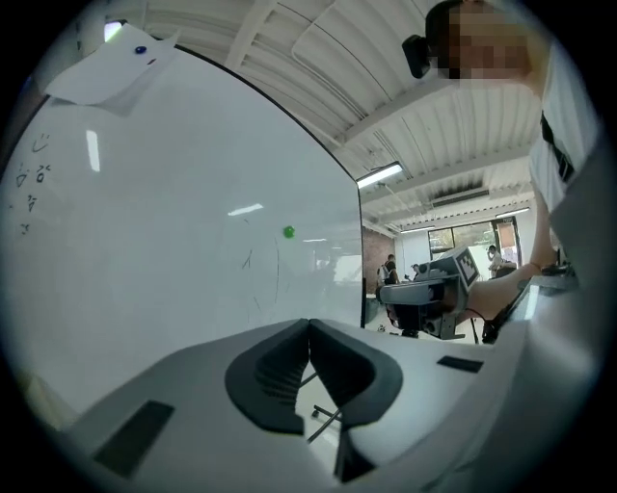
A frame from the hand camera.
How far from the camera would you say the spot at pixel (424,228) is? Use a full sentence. From the lens, the spot at pixel (424,228) is about 4.594m away.
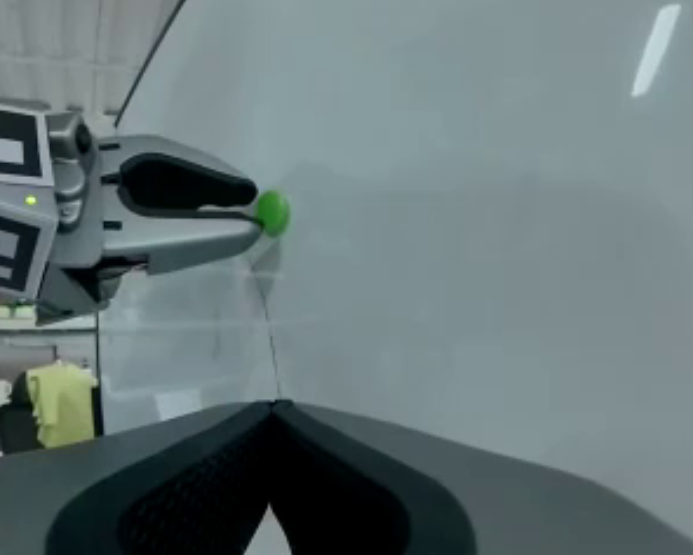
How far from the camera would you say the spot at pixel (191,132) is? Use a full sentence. From the lens, the spot at pixel (191,132) is about 0.349m away.
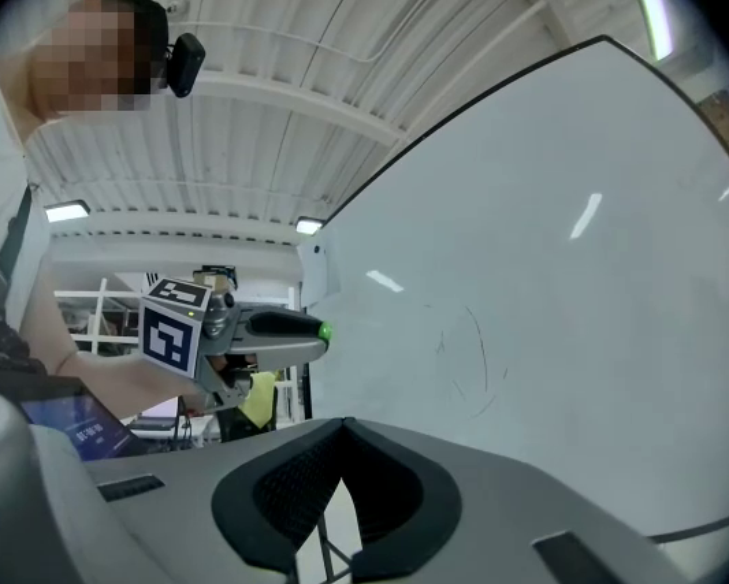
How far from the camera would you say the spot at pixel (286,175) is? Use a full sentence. From the lens, the spot at pixel (286,175) is about 1.825m away.
